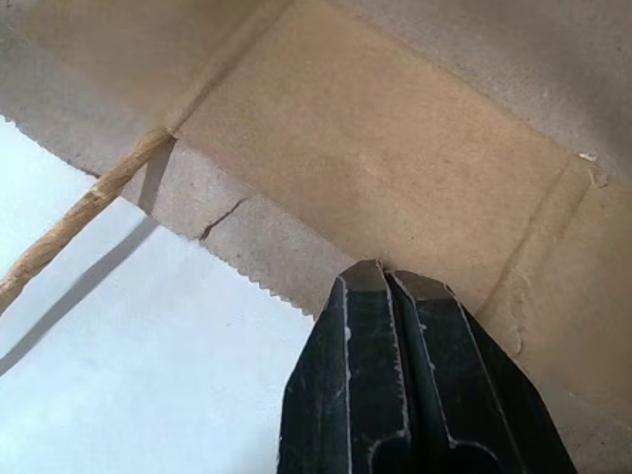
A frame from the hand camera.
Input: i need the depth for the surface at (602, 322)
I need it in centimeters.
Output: 10
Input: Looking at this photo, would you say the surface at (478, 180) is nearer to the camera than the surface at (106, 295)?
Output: yes
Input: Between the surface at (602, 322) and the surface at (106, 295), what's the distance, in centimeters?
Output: 11
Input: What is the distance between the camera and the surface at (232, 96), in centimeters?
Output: 12
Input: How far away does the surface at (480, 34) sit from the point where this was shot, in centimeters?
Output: 12
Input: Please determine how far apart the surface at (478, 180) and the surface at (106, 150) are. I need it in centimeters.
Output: 8
